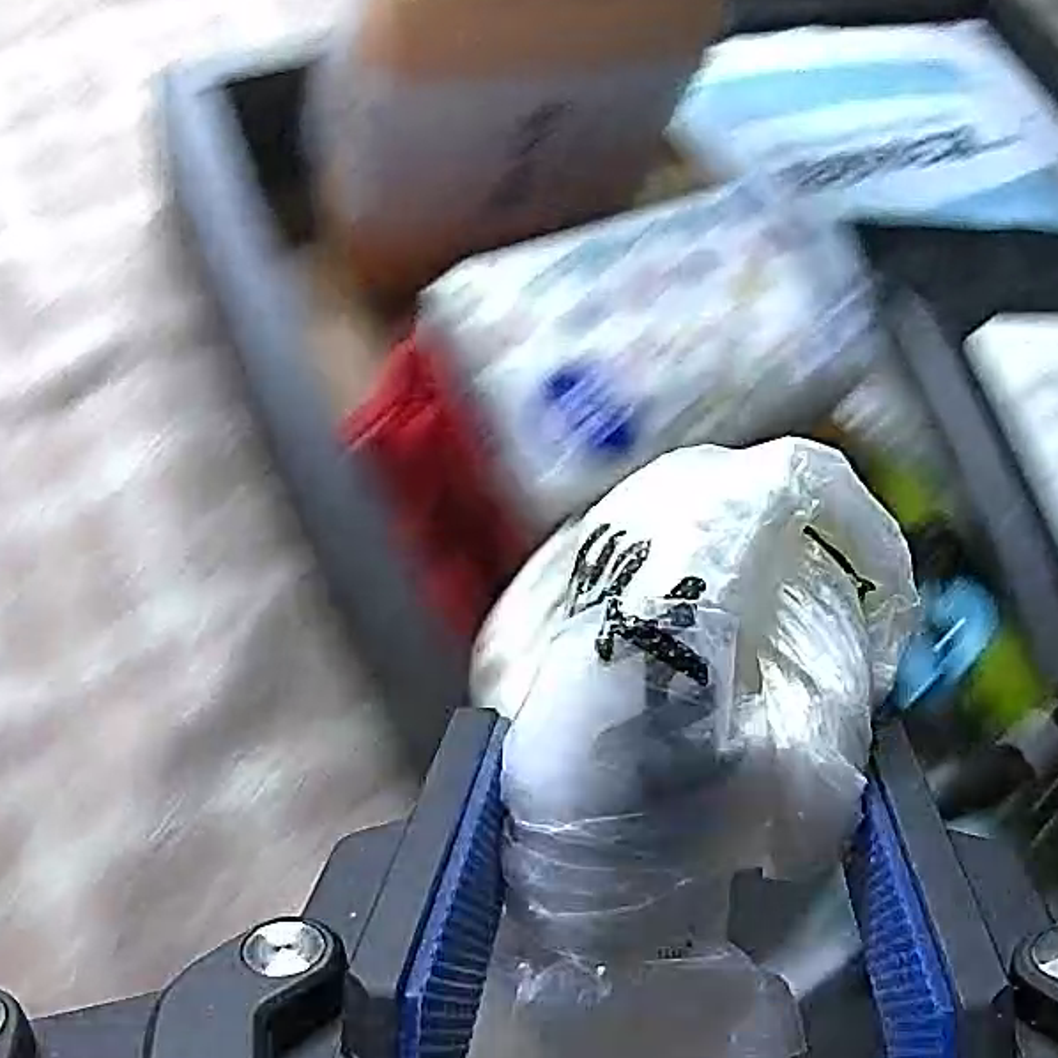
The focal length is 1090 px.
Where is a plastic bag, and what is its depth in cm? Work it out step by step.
Pixel: (685, 657)
Edges: (502, 776), (841, 851)
Apparent span = √((841 - 502)² + (851 - 776)²) = 347 px
Physical span ≈ 3.5 cm
Distance from the camera = focal length × physical span / apparent span = 1090 × 3.5 / 347 = 11.0 cm
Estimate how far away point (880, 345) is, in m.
0.244
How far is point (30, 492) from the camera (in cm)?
22.4
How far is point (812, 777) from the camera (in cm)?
10.4
